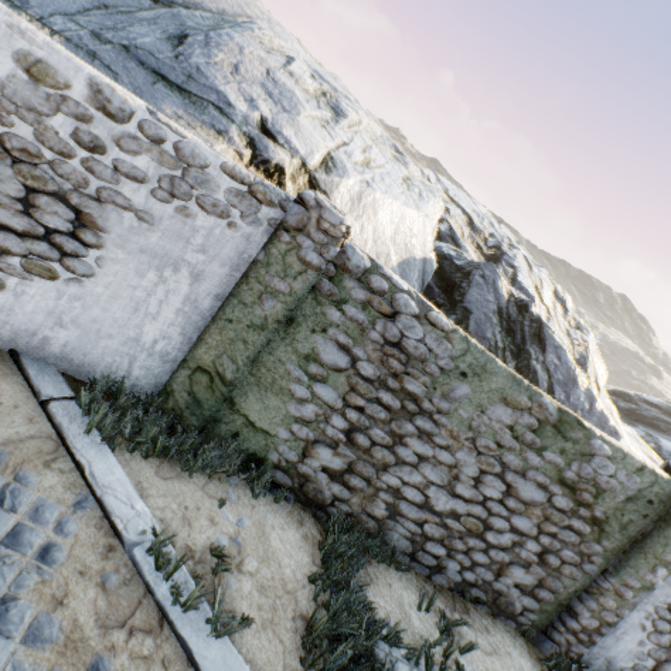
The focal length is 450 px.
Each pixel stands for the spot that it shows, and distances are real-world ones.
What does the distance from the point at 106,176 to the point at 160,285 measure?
1.22 metres

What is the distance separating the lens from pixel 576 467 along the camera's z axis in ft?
19.8

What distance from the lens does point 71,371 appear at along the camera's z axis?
5.11 metres

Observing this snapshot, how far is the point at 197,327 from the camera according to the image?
5.21m

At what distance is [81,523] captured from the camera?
3.91m

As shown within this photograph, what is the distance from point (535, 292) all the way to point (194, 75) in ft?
41.4

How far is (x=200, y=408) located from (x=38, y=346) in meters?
1.83

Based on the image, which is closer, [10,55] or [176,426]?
[10,55]

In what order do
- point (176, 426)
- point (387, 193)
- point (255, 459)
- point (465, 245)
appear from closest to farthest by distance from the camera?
point (176, 426) < point (255, 459) < point (387, 193) < point (465, 245)

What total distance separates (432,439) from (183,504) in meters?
2.95

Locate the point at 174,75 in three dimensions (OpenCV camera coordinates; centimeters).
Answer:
(-210, -339, 557)

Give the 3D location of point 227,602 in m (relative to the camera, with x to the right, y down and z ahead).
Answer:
(-0.95, 2.31, 4.24)

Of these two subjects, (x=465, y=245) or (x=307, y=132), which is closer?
(x=307, y=132)

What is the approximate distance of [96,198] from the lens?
430 centimetres

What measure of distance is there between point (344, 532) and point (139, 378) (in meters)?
3.15

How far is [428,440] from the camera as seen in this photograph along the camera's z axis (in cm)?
580

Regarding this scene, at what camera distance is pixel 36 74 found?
3.70 m

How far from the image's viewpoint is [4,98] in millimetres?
3728

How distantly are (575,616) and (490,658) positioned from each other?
1579 mm

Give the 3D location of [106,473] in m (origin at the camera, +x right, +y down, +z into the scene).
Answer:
(-2.13, 1.26, 4.37)

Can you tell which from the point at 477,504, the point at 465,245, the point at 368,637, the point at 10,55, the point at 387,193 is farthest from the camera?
the point at 465,245

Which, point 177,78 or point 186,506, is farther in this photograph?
point 177,78

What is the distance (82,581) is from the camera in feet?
11.7
